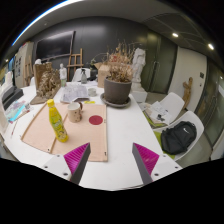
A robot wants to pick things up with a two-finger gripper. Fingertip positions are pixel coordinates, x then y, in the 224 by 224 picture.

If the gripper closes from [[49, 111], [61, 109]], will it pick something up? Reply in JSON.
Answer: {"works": false, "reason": "slips"}

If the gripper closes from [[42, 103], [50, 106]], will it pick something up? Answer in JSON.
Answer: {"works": false, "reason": "finger_hits_object"}

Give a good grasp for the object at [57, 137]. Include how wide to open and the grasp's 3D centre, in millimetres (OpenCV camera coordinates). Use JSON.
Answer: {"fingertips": [[46, 109], [57, 107]], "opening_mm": 50, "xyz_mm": [-236, -14, 282]}

